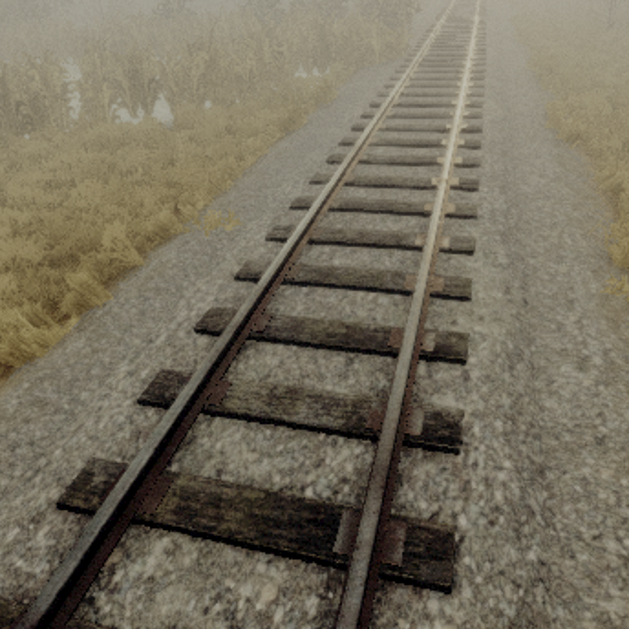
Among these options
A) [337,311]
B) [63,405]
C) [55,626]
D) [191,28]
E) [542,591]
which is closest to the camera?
[55,626]

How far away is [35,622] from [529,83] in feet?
53.6

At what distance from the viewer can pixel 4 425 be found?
15.7ft

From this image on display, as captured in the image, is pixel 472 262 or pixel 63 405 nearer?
pixel 63 405

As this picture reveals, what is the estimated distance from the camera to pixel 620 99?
13.2m

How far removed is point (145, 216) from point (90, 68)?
379 inches

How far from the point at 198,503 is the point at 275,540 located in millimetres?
580

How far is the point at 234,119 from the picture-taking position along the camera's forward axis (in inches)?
553

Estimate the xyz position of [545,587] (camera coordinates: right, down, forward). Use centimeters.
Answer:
(130, 153, 340)

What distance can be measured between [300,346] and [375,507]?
6.68ft

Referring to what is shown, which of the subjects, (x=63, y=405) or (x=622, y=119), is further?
(x=622, y=119)

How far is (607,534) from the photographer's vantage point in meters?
3.70

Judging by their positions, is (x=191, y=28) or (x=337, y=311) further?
(x=191, y=28)

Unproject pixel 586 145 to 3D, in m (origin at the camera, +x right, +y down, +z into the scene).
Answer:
(5.23, -3.28, 11.16)

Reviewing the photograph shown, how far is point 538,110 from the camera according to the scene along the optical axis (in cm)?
1288

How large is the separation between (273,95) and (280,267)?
11090 millimetres

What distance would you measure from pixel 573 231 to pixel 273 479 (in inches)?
212

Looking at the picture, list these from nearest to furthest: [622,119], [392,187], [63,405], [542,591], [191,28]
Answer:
[542,591] < [63,405] < [392,187] < [622,119] < [191,28]

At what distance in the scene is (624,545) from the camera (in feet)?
11.9

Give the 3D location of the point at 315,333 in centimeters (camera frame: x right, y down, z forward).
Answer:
(1, 16, 534)

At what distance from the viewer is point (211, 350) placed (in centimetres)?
489

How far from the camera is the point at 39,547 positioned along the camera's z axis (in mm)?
3626

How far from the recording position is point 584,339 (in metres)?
5.42
